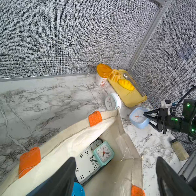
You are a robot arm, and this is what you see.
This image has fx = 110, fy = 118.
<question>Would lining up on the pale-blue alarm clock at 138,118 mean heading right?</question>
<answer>Yep</answer>
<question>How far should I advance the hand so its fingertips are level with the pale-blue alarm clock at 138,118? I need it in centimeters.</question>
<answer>37 cm</answer>
